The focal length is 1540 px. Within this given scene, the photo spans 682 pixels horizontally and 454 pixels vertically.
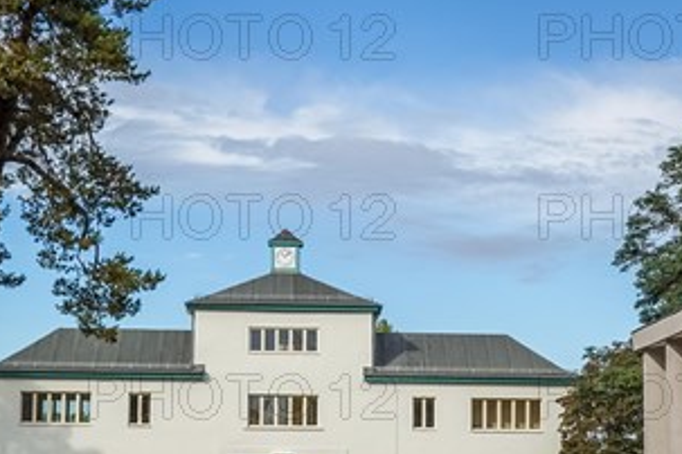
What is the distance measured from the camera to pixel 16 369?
55245 mm

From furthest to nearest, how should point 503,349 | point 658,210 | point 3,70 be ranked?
point 503,349
point 658,210
point 3,70

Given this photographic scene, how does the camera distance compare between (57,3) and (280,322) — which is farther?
(280,322)

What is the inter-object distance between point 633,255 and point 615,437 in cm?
684

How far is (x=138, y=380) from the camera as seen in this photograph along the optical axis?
183 ft

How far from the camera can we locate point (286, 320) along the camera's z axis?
186ft

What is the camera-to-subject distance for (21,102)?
3175 cm

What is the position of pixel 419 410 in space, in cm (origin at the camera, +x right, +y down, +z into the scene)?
(291, 678, 5669)

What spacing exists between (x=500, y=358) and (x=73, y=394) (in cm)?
1624

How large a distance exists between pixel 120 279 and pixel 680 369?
42.6 feet

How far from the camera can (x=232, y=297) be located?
56.7 meters

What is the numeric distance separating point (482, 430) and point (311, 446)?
632cm

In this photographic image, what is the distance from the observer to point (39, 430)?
181ft

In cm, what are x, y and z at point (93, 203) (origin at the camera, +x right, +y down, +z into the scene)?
(-528, -50, 3268)

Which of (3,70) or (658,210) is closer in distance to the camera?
(3,70)

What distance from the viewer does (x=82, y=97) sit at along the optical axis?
32595 mm

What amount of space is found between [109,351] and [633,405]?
19.8m

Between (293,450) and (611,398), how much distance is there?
11.9 meters

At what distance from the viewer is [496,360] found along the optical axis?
192ft

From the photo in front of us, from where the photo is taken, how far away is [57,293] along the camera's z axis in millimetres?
32724

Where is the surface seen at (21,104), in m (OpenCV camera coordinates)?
(-6.62, -2.54, 31.78)

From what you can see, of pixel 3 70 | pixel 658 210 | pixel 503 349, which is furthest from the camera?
pixel 503 349

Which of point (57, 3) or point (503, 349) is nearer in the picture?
point (57, 3)
